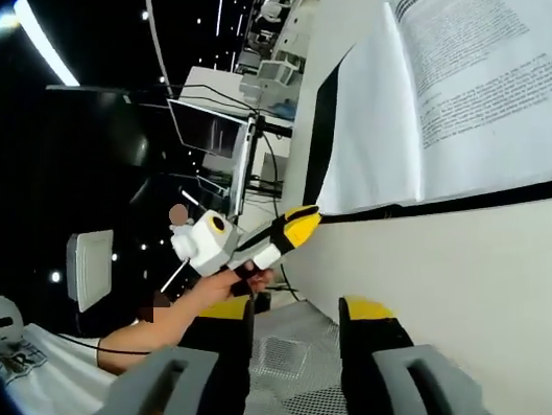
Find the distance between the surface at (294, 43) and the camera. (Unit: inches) 84.2
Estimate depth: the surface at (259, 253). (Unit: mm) 295
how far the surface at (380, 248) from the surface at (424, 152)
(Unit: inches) 3.3
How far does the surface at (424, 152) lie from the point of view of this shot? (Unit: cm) 12.3
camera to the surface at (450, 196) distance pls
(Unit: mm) 99
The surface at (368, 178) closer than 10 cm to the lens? nope
